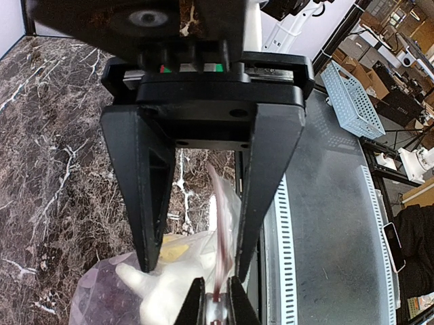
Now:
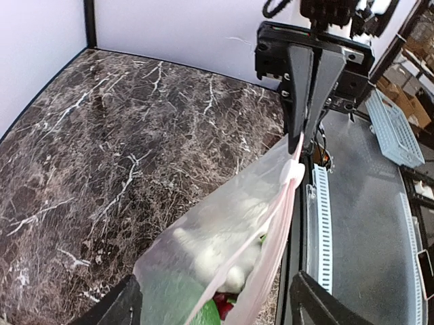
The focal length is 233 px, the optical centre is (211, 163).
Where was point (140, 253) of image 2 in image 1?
[84, 254]
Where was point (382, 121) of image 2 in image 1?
[339, 93]
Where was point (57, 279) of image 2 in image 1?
[7, 291]
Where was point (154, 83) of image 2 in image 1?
[92, 66]
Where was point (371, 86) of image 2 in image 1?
[326, 58]
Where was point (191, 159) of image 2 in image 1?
hidden
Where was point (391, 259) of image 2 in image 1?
[356, 235]
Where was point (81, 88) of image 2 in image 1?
[16, 79]
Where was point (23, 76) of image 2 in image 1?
out of view
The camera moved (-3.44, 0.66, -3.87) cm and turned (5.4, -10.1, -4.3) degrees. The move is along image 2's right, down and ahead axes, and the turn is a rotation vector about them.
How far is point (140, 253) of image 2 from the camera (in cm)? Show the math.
In image 1: (84, 254)
Lens distortion: too large to triangulate
Depth ≈ 37.2 cm
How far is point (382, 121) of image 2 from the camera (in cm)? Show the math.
In image 1: (339, 93)
Lens distortion: too large to triangulate
Depth ≈ 67.2 cm
